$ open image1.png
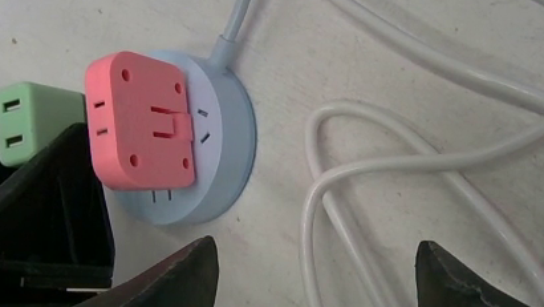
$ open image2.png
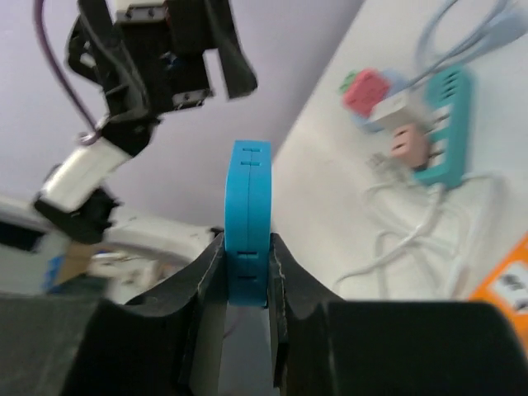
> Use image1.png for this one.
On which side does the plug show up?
left
